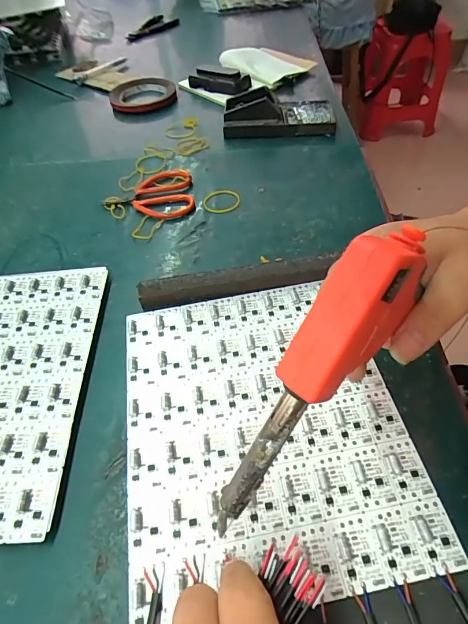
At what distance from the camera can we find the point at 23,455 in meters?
0.277

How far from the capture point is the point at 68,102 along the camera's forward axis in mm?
700

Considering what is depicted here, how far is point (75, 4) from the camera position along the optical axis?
1.020m

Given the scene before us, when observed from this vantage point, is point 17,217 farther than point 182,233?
Yes

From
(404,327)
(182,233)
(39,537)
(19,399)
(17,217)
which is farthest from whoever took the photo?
(17,217)

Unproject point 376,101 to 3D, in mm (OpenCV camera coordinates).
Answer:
(686, -1011, 1825)

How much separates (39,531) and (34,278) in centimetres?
24.3

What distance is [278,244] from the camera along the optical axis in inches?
16.06

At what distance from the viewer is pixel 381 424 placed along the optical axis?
28.1 cm

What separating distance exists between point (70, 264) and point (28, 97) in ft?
1.702

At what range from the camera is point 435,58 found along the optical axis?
6.023 ft

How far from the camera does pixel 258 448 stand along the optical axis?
200 mm

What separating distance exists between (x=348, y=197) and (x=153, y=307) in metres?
0.264

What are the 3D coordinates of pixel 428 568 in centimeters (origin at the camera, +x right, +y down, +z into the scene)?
(11.6, 15.3, 22.7)

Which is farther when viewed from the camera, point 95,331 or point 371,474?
point 95,331

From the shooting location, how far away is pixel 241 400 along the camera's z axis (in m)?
0.299

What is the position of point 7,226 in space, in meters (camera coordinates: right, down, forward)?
(-0.280, -0.106, 0.469)

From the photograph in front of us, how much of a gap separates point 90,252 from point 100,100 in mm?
419

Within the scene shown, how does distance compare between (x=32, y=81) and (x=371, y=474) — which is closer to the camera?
(x=371, y=474)

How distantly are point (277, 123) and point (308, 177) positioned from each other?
0.384 feet

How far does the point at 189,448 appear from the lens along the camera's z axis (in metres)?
0.279

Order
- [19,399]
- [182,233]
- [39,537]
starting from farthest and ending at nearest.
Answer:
[182,233] → [19,399] → [39,537]

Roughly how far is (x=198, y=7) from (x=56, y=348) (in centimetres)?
111.4
